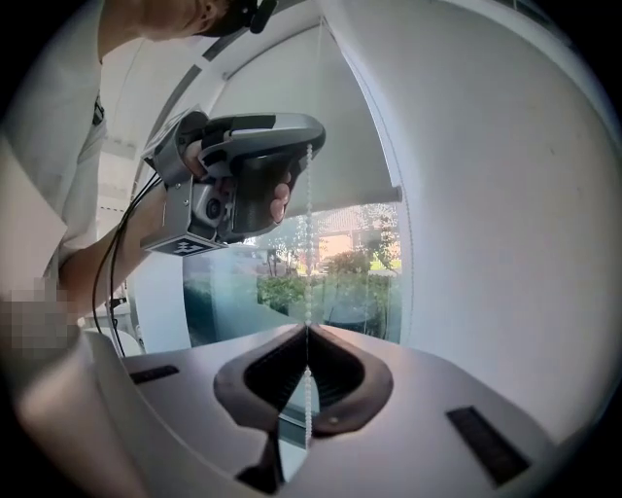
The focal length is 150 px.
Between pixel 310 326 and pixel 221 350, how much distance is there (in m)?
0.059

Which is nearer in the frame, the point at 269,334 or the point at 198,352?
the point at 198,352

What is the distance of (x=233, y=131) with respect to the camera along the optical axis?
86 mm

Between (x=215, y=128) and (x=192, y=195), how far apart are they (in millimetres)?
62

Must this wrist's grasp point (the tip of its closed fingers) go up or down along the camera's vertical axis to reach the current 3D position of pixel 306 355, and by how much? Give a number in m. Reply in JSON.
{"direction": "down", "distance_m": 0.026}

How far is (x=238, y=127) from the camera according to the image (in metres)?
0.087

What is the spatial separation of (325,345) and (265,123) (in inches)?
6.53

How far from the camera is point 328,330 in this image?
0.093 meters

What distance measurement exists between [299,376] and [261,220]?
0.137 meters

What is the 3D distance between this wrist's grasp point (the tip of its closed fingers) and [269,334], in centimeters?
2.8

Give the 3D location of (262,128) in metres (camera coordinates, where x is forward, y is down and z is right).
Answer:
(0.091, -0.094, -0.037)

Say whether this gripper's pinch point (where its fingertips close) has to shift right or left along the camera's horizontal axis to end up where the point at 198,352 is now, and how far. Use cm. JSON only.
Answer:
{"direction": "left", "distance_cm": 5.0}

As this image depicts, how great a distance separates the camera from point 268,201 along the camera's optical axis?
133 mm

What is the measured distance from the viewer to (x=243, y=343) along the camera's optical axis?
2.77 inches

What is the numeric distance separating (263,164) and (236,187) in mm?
33

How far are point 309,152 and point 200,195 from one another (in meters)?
0.097

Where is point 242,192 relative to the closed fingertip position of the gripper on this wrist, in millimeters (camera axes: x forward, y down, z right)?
(19, -108, -58)

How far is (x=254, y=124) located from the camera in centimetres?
9.0

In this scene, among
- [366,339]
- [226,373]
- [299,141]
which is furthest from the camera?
[299,141]

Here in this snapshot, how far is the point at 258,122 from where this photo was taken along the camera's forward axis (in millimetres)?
90

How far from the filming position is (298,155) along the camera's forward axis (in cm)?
11.8

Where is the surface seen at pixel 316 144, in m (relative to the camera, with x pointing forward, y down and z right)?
(0.113, -0.093, 0.005)

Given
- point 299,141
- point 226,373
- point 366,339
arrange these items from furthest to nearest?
1. point 299,141
2. point 366,339
3. point 226,373

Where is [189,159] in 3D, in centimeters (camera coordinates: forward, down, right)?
(9.1, -7.8, -10.4)

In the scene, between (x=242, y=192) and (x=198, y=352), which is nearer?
(x=198, y=352)

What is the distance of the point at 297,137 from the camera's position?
0.339ft
